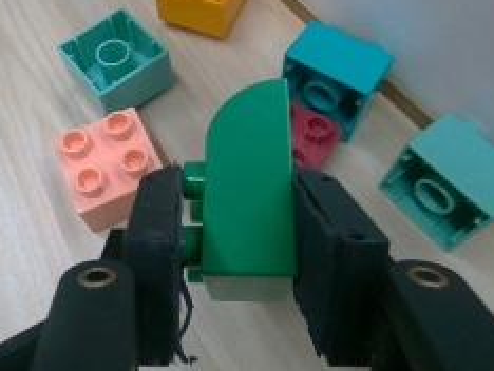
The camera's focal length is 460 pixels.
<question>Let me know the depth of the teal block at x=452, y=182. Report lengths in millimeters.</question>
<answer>about 130 millimeters</answer>
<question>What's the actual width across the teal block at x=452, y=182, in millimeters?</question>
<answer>about 30 millimeters</answer>
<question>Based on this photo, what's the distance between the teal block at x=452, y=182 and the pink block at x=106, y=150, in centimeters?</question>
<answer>about 11 centimeters</answer>
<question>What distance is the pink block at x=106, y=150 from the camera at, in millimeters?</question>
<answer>about 157 millimeters</answer>
